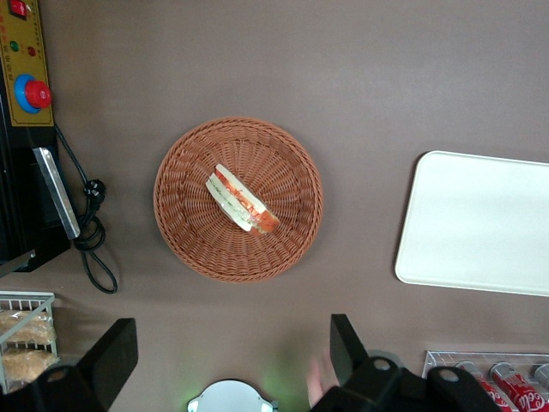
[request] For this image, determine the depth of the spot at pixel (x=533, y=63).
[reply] 58.3 centimetres
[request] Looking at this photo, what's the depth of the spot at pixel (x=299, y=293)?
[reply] 68.0 centimetres
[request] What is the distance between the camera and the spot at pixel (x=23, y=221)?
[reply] 51.9 centimetres
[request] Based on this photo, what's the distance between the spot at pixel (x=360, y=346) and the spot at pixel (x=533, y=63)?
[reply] 69.7 centimetres
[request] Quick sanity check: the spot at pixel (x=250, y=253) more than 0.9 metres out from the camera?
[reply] no
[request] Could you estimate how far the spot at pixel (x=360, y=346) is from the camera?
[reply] 11.9 centimetres
